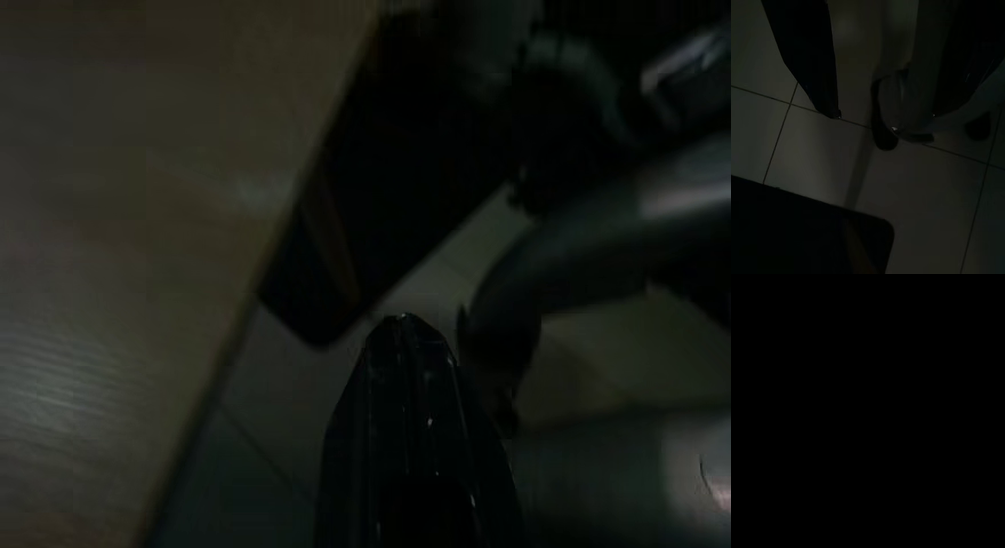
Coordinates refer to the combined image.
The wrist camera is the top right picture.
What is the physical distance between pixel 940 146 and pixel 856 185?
0.27 meters

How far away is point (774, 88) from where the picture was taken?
0.67 metres

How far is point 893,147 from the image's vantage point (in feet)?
2.14

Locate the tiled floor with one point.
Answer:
[924, 199]

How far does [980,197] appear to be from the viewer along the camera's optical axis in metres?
0.65

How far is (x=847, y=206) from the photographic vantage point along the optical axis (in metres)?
0.64

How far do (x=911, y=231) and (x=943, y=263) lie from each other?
129 millimetres

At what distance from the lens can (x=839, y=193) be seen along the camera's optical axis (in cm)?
63.8

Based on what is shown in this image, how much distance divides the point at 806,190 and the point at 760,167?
14.9cm

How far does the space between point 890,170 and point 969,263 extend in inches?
13.77

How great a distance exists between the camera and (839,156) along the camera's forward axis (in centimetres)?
64.9

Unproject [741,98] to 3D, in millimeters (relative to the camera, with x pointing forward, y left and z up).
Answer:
(661, 371, 113)

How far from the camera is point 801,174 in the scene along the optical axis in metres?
0.64

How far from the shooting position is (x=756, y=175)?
0.64m

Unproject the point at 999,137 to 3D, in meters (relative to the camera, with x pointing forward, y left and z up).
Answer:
(0.667, -0.390, -0.001)
